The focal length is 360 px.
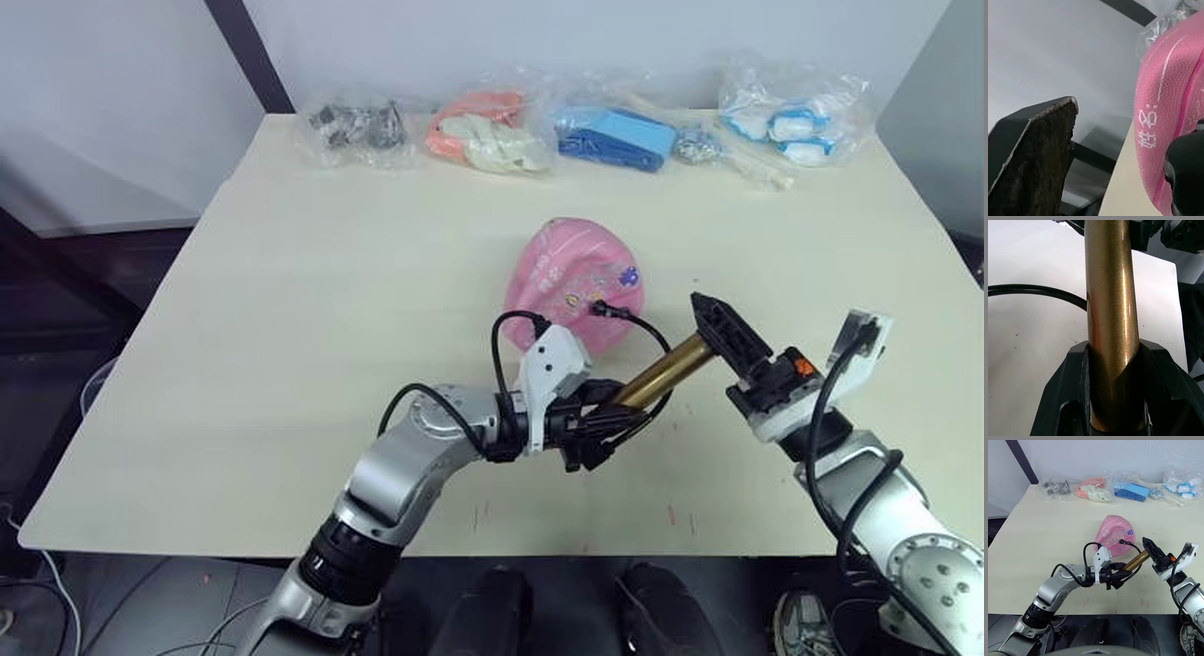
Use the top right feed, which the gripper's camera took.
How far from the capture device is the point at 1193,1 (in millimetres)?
664

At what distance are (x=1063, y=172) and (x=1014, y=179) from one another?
26 mm

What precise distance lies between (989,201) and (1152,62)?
0.20 metres

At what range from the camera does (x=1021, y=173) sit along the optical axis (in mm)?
71

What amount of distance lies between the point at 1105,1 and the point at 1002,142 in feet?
3.44

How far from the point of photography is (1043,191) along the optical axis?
0.08 meters

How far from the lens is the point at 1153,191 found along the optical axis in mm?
275

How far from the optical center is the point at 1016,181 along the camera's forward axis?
2.71 inches

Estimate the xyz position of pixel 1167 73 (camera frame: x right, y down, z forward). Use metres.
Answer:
(0.048, -0.023, 0.239)

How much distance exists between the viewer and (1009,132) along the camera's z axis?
74mm

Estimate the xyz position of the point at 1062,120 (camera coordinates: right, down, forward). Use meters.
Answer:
(-0.008, 0.003, 0.093)

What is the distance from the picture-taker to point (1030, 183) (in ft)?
0.24

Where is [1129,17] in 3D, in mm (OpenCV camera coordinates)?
(101, -272, 1083)

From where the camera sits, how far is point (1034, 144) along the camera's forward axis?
76mm

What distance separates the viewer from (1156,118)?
253 mm
